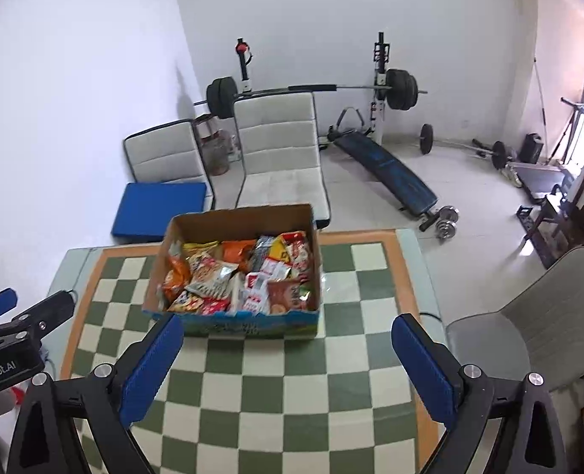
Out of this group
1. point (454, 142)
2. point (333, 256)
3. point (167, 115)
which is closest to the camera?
point (333, 256)

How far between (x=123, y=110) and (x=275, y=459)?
1.52 m

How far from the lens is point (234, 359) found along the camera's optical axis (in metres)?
0.46

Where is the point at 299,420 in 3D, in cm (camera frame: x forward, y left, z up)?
(37.8, -1.5, -32.3)

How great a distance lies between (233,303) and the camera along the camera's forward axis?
0.48 meters

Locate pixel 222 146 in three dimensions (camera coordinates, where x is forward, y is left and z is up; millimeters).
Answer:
(2127, 602, 795)

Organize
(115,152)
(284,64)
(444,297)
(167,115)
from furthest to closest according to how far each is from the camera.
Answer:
(284,64) > (167,115) > (444,297) > (115,152)

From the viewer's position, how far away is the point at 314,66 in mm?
1812

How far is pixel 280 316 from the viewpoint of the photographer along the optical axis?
0.41 metres

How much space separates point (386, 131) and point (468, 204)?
3.426 feet

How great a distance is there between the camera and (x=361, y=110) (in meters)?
2.06

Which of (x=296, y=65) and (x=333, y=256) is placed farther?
(x=296, y=65)

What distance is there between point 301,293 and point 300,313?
9.9cm

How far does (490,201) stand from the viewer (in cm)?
172.0

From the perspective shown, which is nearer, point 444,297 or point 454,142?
point 444,297

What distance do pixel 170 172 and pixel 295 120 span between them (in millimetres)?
682

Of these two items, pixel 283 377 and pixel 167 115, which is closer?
pixel 283 377

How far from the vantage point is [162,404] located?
39.7 cm

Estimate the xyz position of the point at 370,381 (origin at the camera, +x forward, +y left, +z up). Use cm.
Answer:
(41.2, -14.7, -26.5)

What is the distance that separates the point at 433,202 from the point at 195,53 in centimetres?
220.8

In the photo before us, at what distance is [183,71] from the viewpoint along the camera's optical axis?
1.62 metres

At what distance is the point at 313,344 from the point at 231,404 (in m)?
0.20

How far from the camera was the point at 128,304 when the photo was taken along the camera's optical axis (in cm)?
55.8
